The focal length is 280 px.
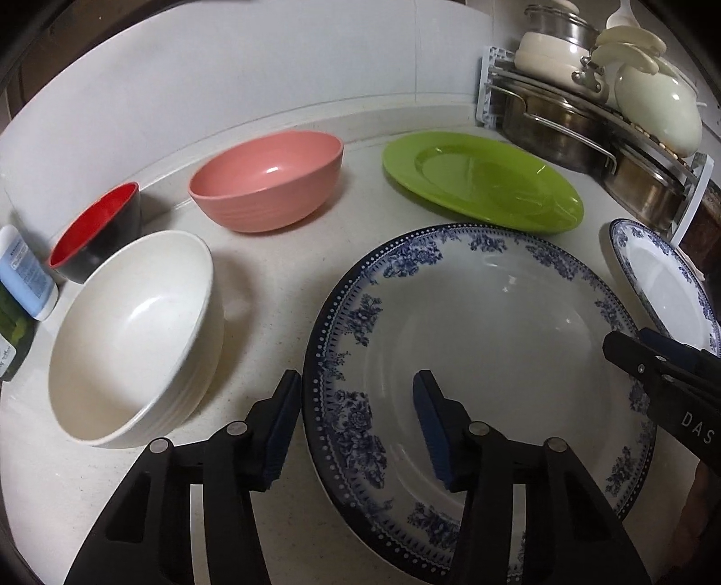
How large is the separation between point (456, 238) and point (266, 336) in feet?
0.42

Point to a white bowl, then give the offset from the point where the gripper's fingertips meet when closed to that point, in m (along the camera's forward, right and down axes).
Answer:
(131,342), offset (0.003, -0.144, -0.011)

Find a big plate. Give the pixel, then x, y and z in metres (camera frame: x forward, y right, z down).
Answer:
(487, 342), at (0.132, 0.068, 0.019)

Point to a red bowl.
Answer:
(95, 230)

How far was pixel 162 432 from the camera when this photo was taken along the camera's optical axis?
0.281 feet

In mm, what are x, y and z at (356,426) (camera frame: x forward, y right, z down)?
(101, 0, 48)

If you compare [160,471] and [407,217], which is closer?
[160,471]

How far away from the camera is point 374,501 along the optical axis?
8.1 cm

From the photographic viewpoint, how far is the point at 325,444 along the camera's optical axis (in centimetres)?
9.4

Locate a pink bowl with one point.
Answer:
(266,180)

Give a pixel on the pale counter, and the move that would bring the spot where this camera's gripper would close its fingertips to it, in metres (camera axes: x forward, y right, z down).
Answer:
[271, 288], offset (0.032, -0.052, -0.045)

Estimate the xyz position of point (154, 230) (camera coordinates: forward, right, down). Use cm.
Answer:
(22.5, -21.0, -7.8)

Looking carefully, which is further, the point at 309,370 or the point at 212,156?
the point at 212,156

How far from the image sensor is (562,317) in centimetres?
13.7

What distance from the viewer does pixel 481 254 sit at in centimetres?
16.2

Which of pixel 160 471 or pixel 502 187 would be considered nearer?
pixel 160 471

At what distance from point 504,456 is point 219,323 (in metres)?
0.12

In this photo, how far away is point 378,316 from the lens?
5.34 inches

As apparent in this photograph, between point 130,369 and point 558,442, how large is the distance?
8.54 inches

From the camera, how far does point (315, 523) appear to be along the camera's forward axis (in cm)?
8.5

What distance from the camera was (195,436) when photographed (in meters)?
0.11

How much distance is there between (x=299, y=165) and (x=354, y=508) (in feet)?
0.81
